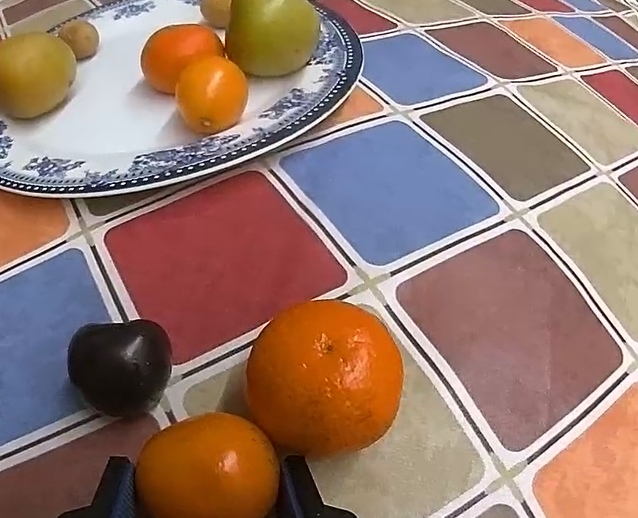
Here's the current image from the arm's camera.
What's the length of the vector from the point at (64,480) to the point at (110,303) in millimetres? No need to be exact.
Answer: Estimated: 63 mm.
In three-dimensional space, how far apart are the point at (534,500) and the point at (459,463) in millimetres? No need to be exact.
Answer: roughly 28 mm
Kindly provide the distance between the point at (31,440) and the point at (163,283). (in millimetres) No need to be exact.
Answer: Roughly 69 mm in a straight line.
